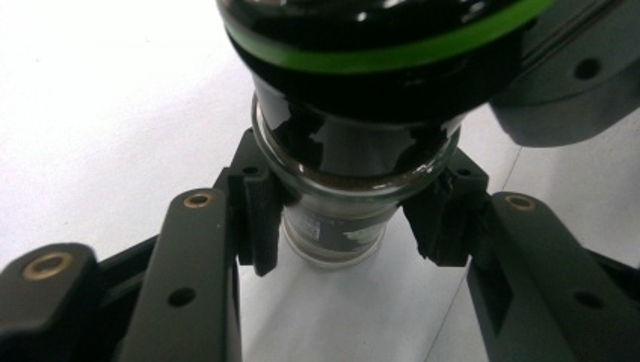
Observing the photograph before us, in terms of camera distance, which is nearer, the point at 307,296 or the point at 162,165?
the point at 307,296

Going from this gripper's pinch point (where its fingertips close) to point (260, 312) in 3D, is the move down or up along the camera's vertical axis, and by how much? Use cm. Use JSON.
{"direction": "down", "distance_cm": 5.4}

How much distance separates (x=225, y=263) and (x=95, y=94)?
0.164 metres

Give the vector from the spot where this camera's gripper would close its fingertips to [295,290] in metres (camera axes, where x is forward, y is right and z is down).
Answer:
(0.017, -0.014, 0.046)

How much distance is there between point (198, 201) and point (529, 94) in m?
0.055

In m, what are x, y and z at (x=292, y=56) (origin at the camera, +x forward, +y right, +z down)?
(0.033, -0.003, -0.013)

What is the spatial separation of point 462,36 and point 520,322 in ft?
0.110

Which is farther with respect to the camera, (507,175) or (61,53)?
(61,53)

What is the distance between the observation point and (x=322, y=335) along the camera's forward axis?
4.67 inches

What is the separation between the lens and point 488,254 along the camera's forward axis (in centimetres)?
5.2

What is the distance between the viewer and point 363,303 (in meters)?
0.123

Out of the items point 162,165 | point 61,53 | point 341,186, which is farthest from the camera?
point 61,53

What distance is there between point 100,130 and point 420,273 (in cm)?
15.6

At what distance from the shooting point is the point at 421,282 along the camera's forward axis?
127 millimetres

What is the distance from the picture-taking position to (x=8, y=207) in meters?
0.136

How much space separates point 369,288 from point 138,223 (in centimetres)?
9.7

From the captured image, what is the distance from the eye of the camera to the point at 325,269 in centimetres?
12.8

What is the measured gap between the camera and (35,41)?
173mm

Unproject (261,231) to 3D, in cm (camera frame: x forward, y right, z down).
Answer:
(6.1, -1.1, 0.9)

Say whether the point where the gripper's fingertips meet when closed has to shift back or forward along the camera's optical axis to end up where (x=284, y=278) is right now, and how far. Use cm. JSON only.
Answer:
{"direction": "forward", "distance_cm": 1.9}

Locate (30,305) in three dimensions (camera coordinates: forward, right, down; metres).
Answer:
(0.035, -0.031, 0.013)

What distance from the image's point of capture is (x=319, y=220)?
0.236ft

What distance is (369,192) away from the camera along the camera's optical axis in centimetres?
5.4

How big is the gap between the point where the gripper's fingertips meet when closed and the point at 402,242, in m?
0.049

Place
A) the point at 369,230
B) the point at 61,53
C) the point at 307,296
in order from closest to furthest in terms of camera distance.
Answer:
the point at 369,230 → the point at 307,296 → the point at 61,53

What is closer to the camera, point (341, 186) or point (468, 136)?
point (341, 186)

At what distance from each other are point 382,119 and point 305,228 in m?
0.053
